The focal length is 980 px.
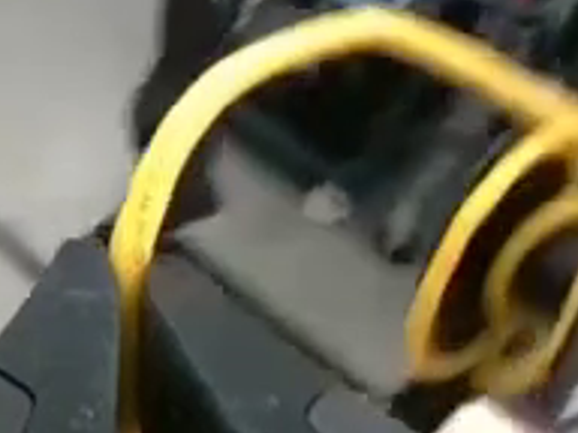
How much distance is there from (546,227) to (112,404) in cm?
16.3

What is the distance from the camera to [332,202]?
2755 mm

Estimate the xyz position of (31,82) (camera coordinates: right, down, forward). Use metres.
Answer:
(-0.685, -0.356, 2.536)

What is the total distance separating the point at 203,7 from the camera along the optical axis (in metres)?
0.684

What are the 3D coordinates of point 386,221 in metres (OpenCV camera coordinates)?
(0.243, 0.007, 2.794)

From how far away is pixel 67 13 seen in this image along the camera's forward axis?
2985 mm

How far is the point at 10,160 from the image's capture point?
221.5 centimetres

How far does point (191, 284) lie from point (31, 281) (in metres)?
1.904

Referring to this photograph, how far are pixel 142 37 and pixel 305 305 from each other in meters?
1.180

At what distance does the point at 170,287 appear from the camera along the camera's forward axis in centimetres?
9.4

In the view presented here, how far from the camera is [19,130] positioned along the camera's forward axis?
7.635 ft

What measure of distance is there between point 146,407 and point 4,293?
185.4 centimetres

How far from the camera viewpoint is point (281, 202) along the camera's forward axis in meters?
2.709

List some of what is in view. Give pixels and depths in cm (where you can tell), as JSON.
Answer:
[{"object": "coil", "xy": [543, 236], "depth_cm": 22.1}, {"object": "yellow cord", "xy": [121, 245]}]

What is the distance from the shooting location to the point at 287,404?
0.242 feet
